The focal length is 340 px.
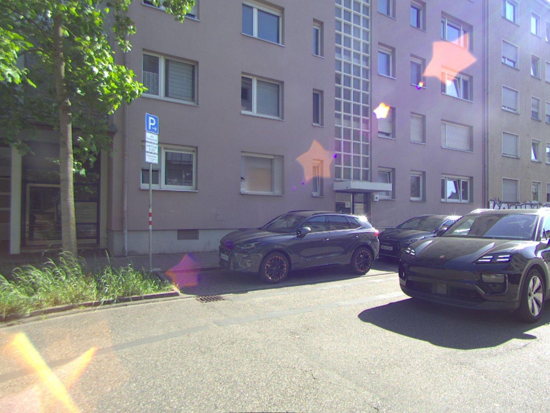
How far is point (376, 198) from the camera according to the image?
614 inches

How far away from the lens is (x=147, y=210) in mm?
8445

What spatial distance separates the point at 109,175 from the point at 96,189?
2.08m

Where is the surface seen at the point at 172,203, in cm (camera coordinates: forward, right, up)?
(1078, -331, 10)

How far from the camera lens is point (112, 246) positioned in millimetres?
9888

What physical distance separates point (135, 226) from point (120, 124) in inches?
116

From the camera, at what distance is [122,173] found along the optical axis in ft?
32.5

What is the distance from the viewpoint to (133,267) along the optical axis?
7.84 m

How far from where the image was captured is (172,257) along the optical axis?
9.66 m

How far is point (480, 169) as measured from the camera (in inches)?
785

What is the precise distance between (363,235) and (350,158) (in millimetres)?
7865

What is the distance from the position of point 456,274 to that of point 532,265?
45.3 inches

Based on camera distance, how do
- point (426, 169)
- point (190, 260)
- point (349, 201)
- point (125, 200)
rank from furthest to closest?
1. point (426, 169)
2. point (349, 201)
3. point (125, 200)
4. point (190, 260)

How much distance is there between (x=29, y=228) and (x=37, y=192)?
300 centimetres

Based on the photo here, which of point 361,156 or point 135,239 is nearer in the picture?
point 135,239

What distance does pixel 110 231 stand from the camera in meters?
9.90

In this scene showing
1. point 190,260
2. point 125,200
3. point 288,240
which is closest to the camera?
point 288,240

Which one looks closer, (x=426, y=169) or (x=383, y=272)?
(x=383, y=272)

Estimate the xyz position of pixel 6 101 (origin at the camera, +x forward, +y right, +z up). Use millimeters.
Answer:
(7210, -5824, 2188)

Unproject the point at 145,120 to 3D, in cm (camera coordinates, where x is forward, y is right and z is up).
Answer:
(832, -322, 204)

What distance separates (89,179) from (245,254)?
947 cm

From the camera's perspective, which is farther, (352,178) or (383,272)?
(352,178)

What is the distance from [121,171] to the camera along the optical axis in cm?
990
